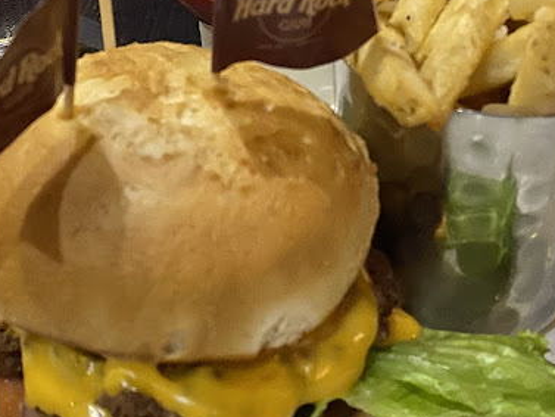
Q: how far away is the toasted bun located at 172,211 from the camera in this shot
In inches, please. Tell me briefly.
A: Roughly 14.6in from the viewpoint.
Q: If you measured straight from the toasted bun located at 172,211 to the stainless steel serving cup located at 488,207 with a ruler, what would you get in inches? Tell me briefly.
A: Around 3.9in, point to point.
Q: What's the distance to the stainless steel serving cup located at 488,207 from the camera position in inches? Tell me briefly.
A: It's about 16.1in away.
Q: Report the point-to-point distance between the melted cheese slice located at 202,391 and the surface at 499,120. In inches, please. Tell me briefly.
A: About 4.5in apart.
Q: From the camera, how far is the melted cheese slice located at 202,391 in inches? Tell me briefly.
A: The depth is 14.8in.
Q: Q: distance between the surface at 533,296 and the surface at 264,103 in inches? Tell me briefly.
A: That's roughly 4.3in.
